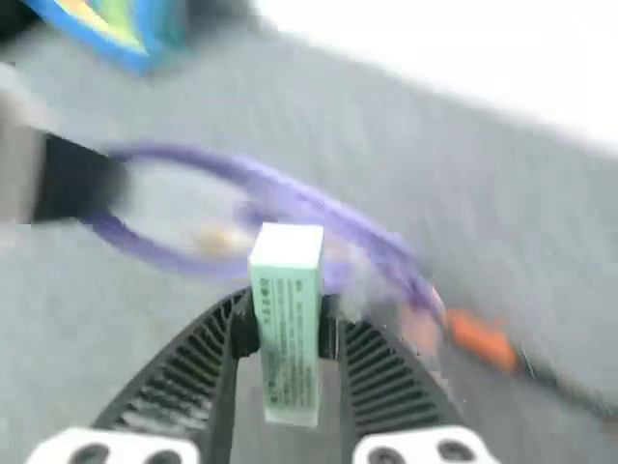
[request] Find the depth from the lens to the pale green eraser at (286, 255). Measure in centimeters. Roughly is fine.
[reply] Around 12cm
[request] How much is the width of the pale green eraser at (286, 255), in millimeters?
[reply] Around 17mm
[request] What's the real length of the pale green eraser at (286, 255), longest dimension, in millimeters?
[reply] Around 65mm
